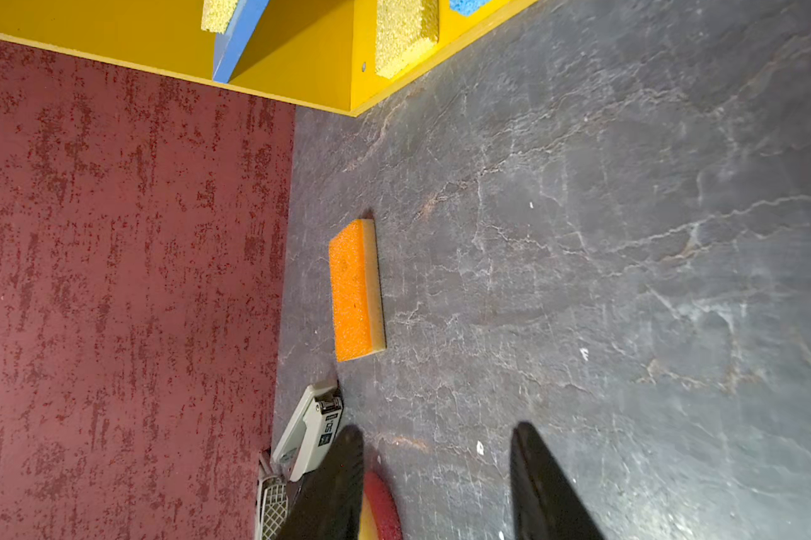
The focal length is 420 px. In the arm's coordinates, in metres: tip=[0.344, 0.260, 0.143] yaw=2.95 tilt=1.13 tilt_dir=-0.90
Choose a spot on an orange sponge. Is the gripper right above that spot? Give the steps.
Orange sponge: pixel (353, 292)
Spot straight below the gripper: (718, 386)
Error right in the picture ≈ -0.292 m
Error up in the picture ≈ 0.029 m
Picture right, in the arm's axes = (cos(yaw), sin(yaw)) = (cos(2.95), sin(2.95)) = (-0.982, 0.190)
Picture up, in the arm's axes = (-sin(yaw), cos(yaw)) = (-0.190, -0.982)
Move = error right × picture right + error up × picture up = -0.292 × (-0.982, 0.190) + 0.029 × (-0.190, -0.982) = (0.281, -0.084) m
Target = tip + move = (0.344, 0.260) + (0.281, -0.084) = (0.625, 0.176) m
Length of the move = √(0.281² + (-0.084)²) = 0.293 m
Lined up (within 0.02 m)? 0.293 ≥ 0.02, so no
